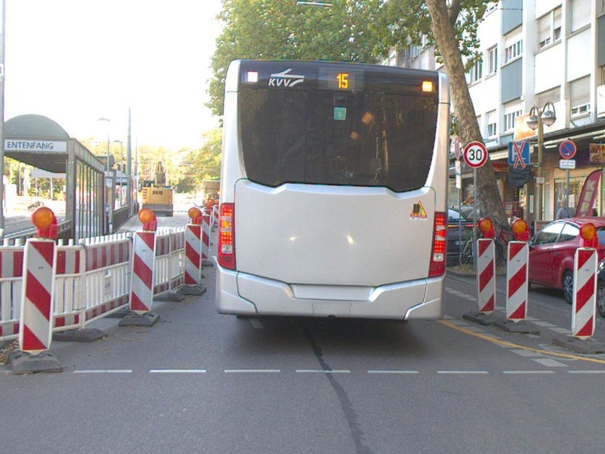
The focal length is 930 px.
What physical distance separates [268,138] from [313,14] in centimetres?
4771

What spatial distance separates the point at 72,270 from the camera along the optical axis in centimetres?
1016

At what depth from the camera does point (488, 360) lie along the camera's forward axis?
32.5ft

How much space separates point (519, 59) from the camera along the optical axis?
121ft

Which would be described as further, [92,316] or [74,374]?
[92,316]

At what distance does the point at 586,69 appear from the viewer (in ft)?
99.8

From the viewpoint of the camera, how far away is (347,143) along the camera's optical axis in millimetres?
9759

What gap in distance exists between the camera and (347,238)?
9.79 m

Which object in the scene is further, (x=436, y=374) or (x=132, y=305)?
(x=132, y=305)

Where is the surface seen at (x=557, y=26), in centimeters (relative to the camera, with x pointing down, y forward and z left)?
(-707, 3373, -943)

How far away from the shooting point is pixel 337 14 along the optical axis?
55.4 m

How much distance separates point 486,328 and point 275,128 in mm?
4686

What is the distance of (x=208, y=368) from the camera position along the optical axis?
9286 mm

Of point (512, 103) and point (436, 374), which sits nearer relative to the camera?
point (436, 374)

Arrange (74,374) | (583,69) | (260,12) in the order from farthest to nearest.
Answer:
1. (260,12)
2. (583,69)
3. (74,374)

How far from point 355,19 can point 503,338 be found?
44860mm

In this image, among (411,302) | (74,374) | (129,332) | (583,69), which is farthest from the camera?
(583,69)

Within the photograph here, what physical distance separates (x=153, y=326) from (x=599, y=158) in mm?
16622

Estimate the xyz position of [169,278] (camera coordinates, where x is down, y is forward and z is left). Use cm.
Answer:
(79, 1530, 213)

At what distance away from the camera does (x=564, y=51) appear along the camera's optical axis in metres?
32.4

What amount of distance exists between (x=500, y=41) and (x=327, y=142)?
31497 mm

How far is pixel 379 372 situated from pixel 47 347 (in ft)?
10.6

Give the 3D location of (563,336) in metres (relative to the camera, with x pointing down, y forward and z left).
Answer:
(1.32, 11.51, -3.28)
